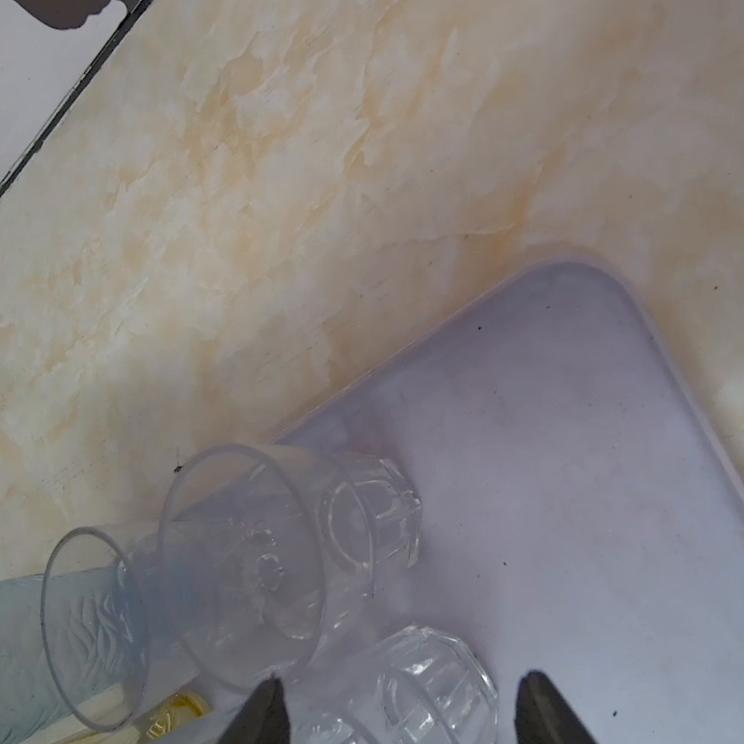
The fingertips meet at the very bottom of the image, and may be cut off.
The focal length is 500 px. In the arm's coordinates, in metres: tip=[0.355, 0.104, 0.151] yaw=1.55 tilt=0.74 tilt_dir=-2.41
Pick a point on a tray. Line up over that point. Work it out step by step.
Tray: at (602, 563)
Going straight down, the gripper lands at: (564, 558)
Offset right in the picture: about 0.015 m
Offset up in the picture: about -0.001 m
Picture right, in the arm's axes = (cos(yaw), sin(yaw)) = (cos(1.55), sin(1.55)) = (0.021, 1.000)
Picture up, in the arm's axes = (-sin(yaw), cos(yaw)) = (-1.000, 0.021)
Move = offset right * picture right + offset up * picture up = 0.015 * (0.021, 1.000) + (-0.001) * (-1.000, 0.021) = (0.001, 0.015) m
Goal = tip + move = (0.355, 0.104) + (0.001, 0.015) = (0.356, 0.119) m
Length of the move = sqrt(0.001^2 + 0.015^2) = 0.015 m
Already lined up (within 0.02 m)? 0.015 < 0.02, so yes
